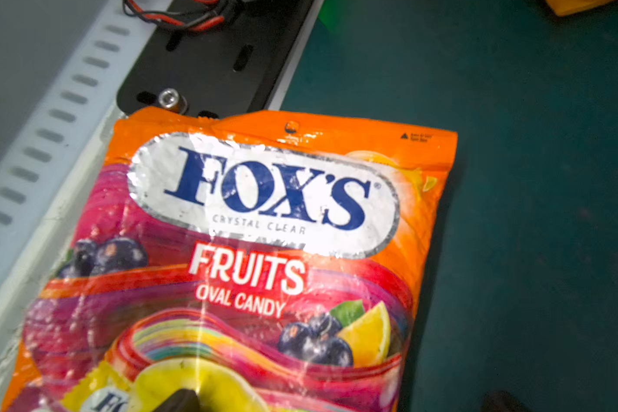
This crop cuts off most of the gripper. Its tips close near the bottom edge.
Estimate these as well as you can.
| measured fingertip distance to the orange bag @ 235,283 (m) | 0.050 |
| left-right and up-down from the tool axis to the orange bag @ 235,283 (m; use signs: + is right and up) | (-0.033, 0.033) |
